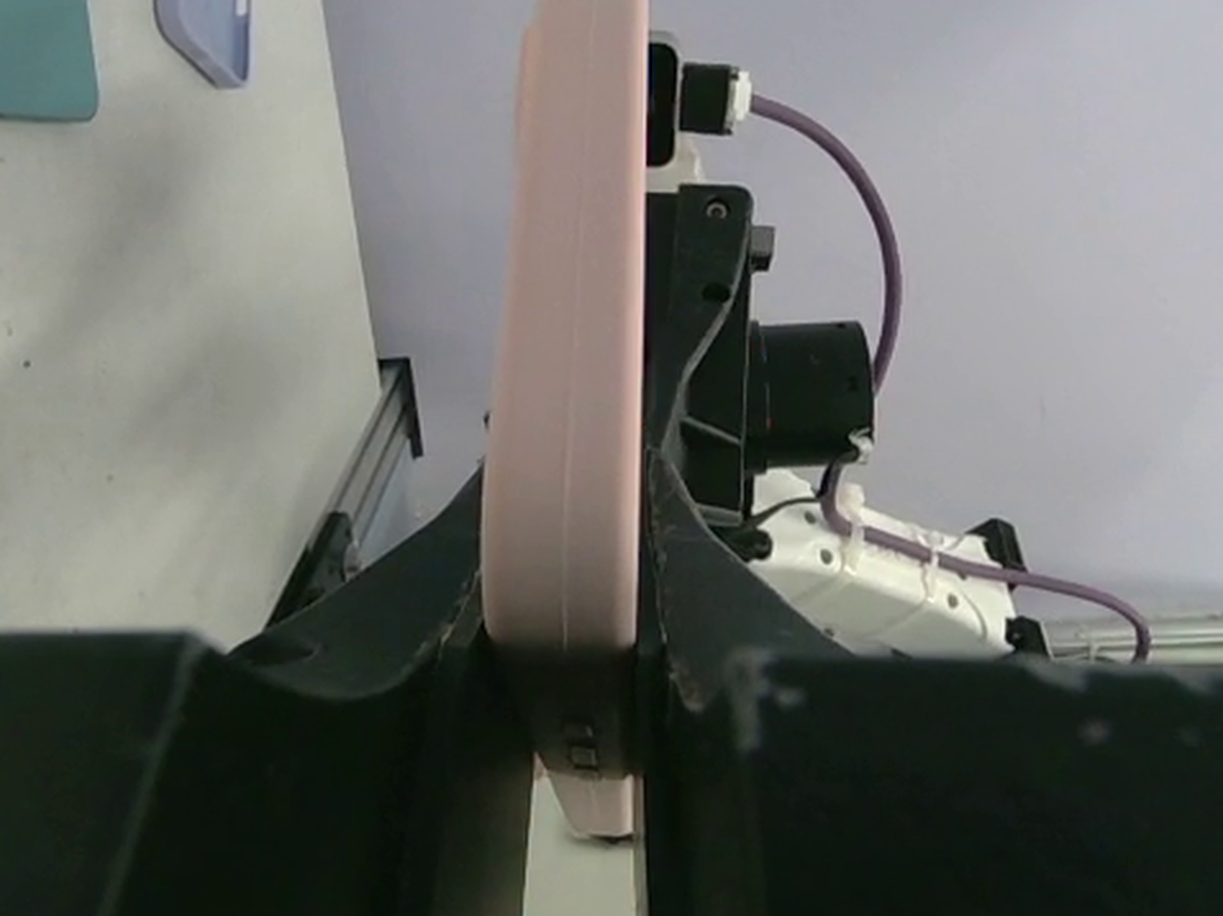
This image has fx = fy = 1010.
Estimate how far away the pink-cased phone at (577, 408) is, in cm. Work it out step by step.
Actual size ≈ 1.2 cm
Edge pixels: (493, 406), (641, 410)
Apparent size = √((641 - 493)² + (410 - 406)²) = 148 px
Distance = focal length × actual size / apparent size = 1010 × 1.2 / 148 = 8.2 cm
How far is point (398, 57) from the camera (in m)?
0.734
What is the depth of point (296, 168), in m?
0.609
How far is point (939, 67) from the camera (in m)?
0.747
